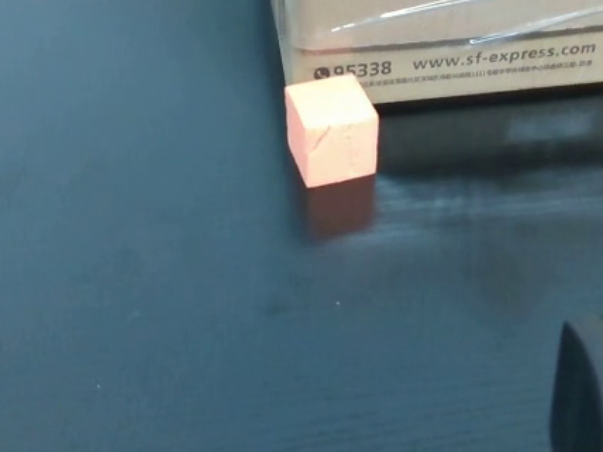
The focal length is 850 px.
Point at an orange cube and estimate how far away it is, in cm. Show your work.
Pixel: (333, 130)
Opposite edges: (323, 79), (343, 182)
Span in pixels = √((343 - 323)² + (182 - 79)²) = 105 px
True span ≈ 5.0 cm
Distance from the camera = focal length · true span / span in pixels = 850 · 5.0 / 105 = 40.5 cm
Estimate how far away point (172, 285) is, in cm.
36.1
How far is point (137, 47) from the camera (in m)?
0.51
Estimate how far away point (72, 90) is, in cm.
47.5
